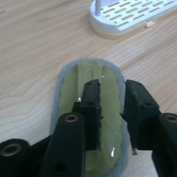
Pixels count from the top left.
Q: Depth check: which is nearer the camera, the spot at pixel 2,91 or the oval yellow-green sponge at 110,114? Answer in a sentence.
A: Of the spot at pixel 2,91 and the oval yellow-green sponge at 110,114, the lower depth value goes to the oval yellow-green sponge at 110,114.
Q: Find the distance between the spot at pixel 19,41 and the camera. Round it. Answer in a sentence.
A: The depth of the spot at pixel 19,41 is 24 centimeters.
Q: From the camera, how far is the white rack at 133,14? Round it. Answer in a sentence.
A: Seen from the camera, the white rack at 133,14 lies at a depth of 24 centimeters.
